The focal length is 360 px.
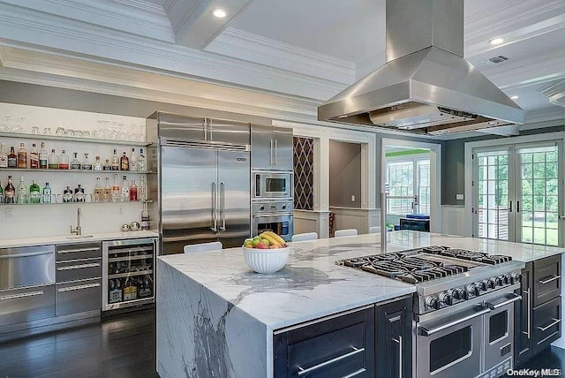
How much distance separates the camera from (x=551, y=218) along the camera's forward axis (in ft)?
21.4

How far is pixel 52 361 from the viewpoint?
9.61 feet

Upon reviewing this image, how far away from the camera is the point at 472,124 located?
9.17ft

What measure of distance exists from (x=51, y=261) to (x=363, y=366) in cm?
334

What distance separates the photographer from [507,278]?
2480mm

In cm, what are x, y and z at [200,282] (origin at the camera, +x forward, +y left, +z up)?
(193, 44, -50)

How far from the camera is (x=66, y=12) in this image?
9.36 feet

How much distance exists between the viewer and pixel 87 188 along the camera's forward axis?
4.34 m

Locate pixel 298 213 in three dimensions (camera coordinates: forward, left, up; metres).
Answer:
(7.11, -0.32, -0.48)

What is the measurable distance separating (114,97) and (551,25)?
4527 millimetres

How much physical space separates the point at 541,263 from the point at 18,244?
4.64 m

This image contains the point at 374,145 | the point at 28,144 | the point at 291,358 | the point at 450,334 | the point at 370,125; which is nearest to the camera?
the point at 291,358

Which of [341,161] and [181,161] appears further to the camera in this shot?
[341,161]

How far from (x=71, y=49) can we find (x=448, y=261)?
135 inches

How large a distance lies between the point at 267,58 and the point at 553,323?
11.9 feet

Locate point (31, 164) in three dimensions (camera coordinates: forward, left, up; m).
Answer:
(3.91, 2.72, 0.26)

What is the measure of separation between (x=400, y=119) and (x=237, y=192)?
9.00ft

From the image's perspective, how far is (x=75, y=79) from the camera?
4.09 metres

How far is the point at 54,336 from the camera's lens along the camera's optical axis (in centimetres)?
342

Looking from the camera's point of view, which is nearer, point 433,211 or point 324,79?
point 324,79

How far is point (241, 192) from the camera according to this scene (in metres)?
4.85

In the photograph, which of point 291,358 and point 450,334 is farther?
point 450,334

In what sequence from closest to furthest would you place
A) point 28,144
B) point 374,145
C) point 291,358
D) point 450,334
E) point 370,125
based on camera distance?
point 291,358 → point 450,334 → point 370,125 → point 28,144 → point 374,145
